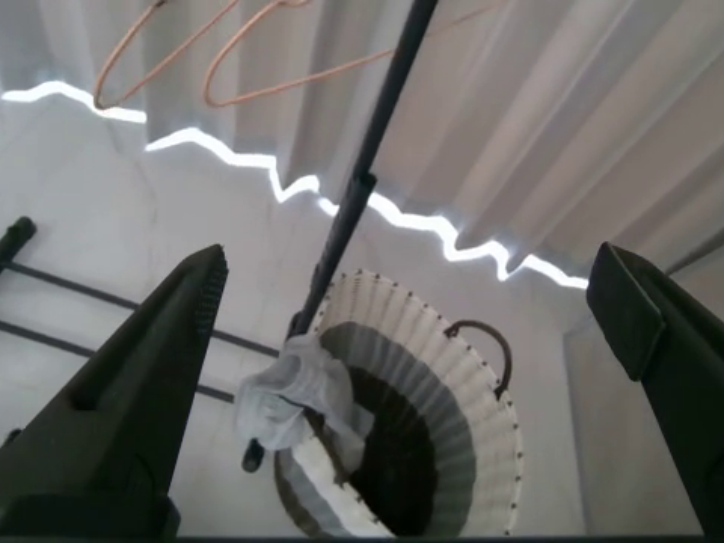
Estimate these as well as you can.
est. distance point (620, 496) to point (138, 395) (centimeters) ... 131.7
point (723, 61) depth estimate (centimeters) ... 100.3
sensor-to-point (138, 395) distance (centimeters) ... 13.1
